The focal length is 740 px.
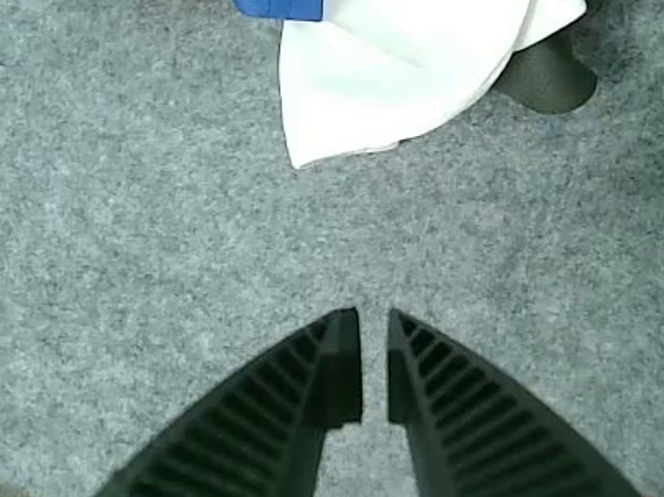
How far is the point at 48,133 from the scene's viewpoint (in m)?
0.293

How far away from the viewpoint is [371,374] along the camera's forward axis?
0.259 metres

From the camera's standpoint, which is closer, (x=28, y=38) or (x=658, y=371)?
(x=658, y=371)

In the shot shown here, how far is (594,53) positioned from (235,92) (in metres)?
0.124

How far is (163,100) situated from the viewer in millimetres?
276

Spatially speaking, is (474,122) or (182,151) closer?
(474,122)

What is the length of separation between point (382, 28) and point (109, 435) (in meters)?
0.185

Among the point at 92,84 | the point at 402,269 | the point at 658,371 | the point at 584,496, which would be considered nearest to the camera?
the point at 584,496

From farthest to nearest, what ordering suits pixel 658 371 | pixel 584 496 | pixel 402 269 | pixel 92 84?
1. pixel 92 84
2. pixel 402 269
3. pixel 658 371
4. pixel 584 496

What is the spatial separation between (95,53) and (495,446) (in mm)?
240

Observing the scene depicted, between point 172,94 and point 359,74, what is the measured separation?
89 mm

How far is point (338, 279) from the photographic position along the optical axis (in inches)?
10.20

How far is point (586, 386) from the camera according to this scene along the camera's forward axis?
23.3 cm

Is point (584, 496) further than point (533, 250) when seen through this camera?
No

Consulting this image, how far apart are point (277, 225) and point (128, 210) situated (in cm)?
6.0

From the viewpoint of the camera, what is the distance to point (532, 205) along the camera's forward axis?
0.770 feet

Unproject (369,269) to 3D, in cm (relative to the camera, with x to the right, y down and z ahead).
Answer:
(1.3, 0.7, 25.5)

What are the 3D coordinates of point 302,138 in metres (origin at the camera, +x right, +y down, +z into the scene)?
(-0.008, -0.031, 0.211)

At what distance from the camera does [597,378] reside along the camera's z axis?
0.232 meters

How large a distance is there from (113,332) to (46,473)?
0.209ft

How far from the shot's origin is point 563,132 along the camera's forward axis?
22.9 centimetres

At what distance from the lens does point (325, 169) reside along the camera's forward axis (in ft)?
0.844

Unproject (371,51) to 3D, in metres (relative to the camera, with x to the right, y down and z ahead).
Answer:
(0.012, -0.059, 0.219)
